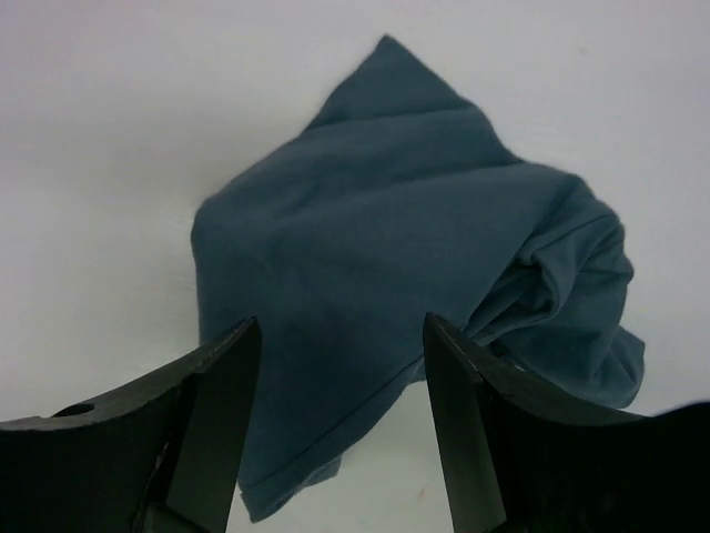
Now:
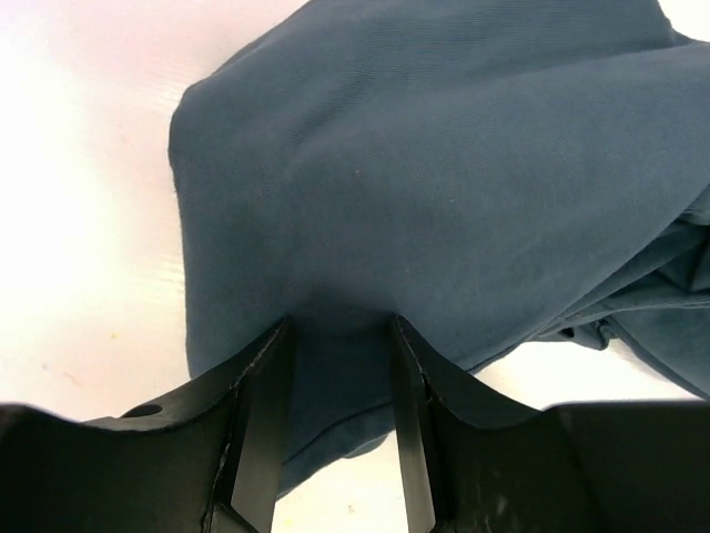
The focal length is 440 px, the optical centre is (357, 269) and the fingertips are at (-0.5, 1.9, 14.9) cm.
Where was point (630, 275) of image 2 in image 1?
[500, 307]
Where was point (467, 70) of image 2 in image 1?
[382, 181]
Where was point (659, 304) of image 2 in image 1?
[519, 324]
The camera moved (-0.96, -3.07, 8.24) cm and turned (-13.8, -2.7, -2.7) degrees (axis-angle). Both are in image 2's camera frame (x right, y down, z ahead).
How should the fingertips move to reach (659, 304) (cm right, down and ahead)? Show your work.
Same point in image 1: (519, 324)
Lens distortion: small
With the camera's turn undone = (519, 324) rotated by (13.8, 2.7, 2.7) degrees = (542, 226)
Disparity in x = 542 − 659 = -117 px
Pixels from centre = 542 − 357 = 185 px
Depth = (focal length × move right − pixels from centre × move ahead) ÷ disparity = (440 × (-0.96) − 185 × 8.24) ÷ (-117) = (-422.4 − 1524.4) ÷ (-117) = -1946.8 ÷ (-117) = 16.6 cm
Right of the camera ≈ 11.6 cm
Down from the camera ≈ 1.3 cm
Offset = (right, down, depth) − fingertips = (11.6, 1.3, 16.6) − (-0.5, 1.9, 14.9) = (12.1, -0.6, 1.7) cm
If I closed now, would that point be between the fingertips? no
